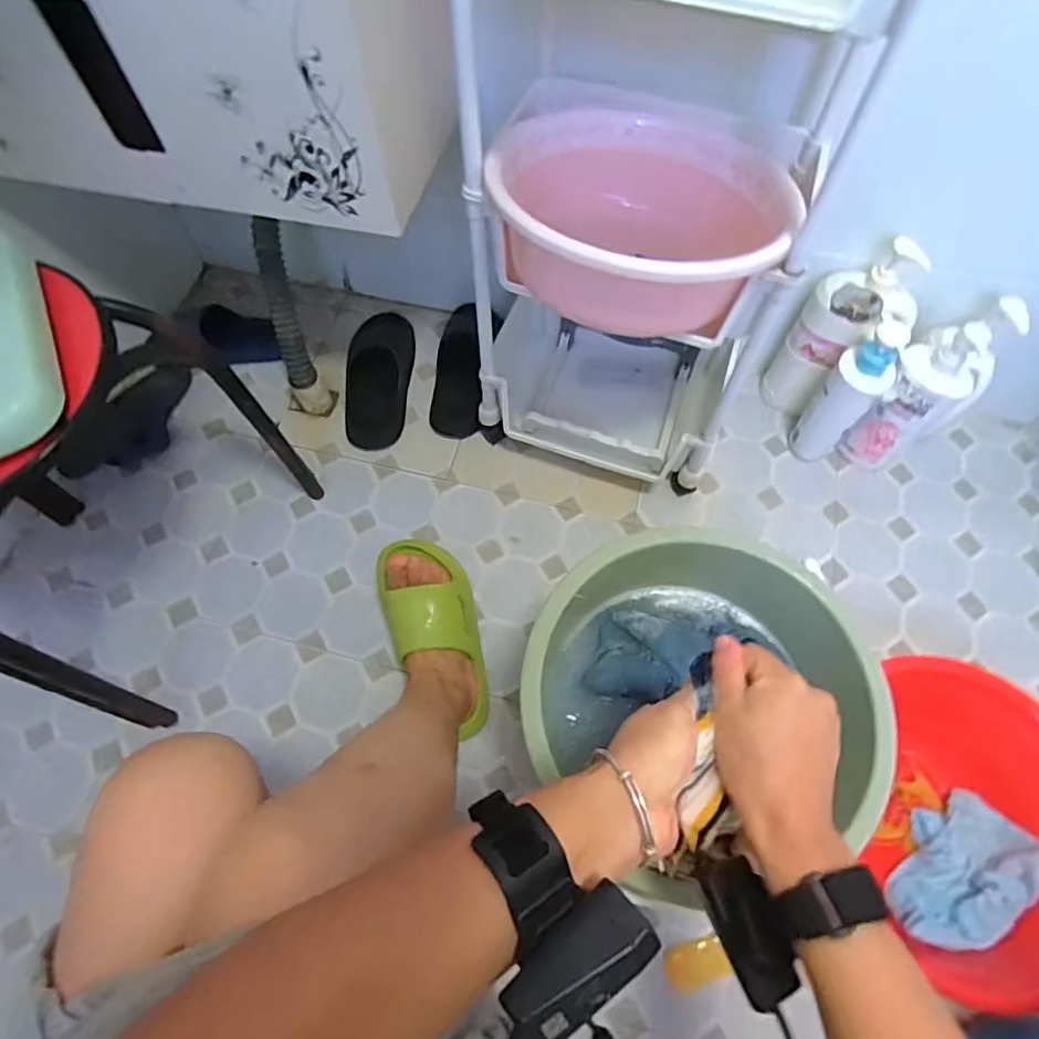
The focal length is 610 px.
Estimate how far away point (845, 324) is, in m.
0.82
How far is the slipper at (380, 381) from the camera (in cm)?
99.6
